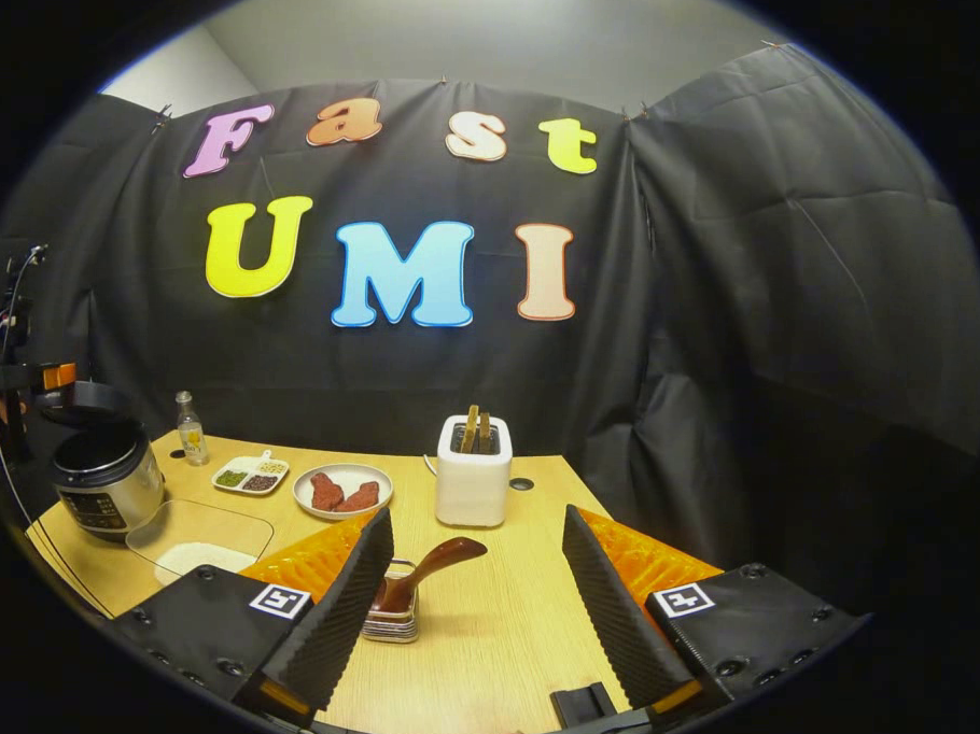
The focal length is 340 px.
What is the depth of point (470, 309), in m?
0.873
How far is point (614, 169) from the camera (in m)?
0.889
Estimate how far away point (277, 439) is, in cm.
83.6
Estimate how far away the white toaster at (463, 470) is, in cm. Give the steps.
Physical span ~ 11.3 cm
Edge pixels: (436, 470), (509, 470)
Span in pixels = 509 - 436 = 73 px
Distance = focal length * physical span / span in pixels = 340 * 11.3 / 73 = 52.6 cm
